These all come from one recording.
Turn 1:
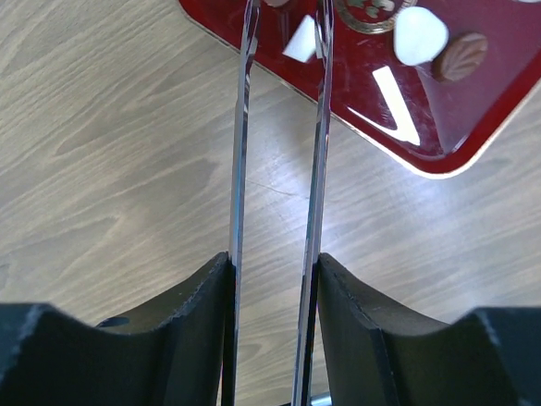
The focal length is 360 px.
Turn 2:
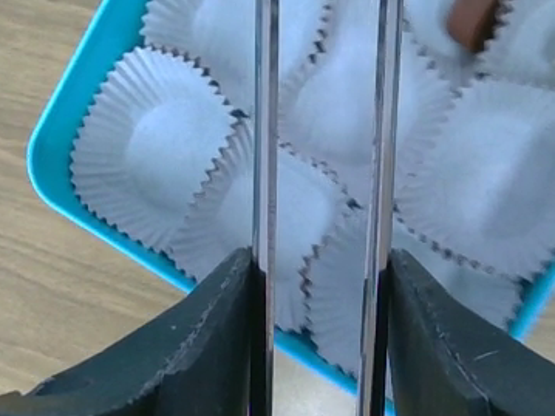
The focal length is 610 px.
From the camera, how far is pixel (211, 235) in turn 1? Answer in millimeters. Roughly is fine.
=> Around 331 millimetres
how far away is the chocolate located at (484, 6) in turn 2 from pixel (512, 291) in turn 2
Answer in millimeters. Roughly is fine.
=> Around 109 millimetres
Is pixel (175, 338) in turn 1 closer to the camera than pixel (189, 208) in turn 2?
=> Yes
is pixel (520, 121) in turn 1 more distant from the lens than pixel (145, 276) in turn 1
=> No
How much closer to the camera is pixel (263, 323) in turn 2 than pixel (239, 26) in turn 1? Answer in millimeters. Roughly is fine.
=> 129 millimetres
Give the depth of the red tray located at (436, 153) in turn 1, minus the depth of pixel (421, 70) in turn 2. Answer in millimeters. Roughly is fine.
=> 37 millimetres
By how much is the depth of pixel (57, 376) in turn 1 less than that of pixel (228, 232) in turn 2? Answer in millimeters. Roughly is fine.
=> 200 millimetres
